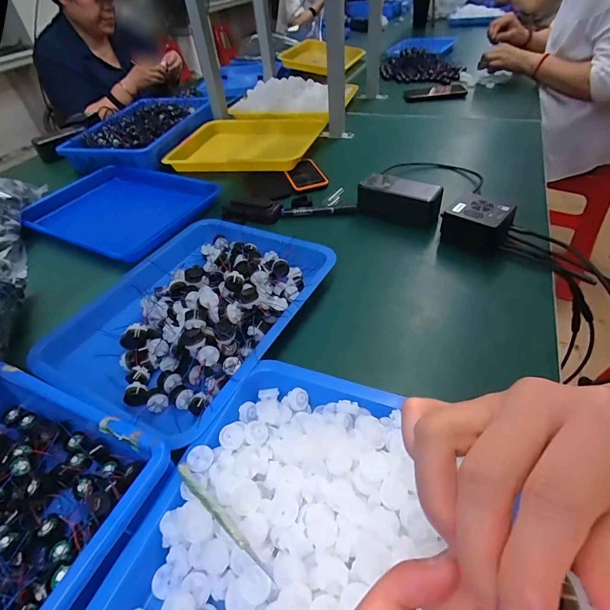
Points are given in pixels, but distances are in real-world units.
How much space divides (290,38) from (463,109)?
92.3 cm

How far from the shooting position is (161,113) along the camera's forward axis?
87.8 cm

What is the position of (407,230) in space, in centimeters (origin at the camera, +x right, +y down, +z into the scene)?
(15.8, -11.5, 56.4)

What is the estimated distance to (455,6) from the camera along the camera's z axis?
2.153 metres

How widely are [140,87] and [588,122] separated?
1377mm

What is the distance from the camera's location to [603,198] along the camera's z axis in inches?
47.06

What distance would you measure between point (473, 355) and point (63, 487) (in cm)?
42.8

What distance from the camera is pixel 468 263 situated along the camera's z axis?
1.658 ft

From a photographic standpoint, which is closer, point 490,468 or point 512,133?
point 490,468

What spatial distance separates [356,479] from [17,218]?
0.702 m

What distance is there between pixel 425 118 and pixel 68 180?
0.942m

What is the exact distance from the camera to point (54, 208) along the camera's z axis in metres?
0.751

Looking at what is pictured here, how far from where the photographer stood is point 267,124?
873 millimetres

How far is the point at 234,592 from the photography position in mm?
243

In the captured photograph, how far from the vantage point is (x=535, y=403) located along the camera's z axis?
13.6 cm

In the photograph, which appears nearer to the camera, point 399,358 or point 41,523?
point 41,523

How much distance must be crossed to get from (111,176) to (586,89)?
4.205ft

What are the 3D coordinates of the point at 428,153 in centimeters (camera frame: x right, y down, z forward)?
(28.7, -35.3, 84.9)

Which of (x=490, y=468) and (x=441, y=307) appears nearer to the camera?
(x=490, y=468)

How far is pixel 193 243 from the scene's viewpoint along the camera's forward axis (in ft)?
1.864

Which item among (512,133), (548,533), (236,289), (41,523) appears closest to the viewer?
(548,533)

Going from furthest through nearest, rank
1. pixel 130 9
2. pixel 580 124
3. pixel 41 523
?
pixel 130 9
pixel 580 124
pixel 41 523

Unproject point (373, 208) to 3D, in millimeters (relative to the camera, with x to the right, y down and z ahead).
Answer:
(111, -156, 589)
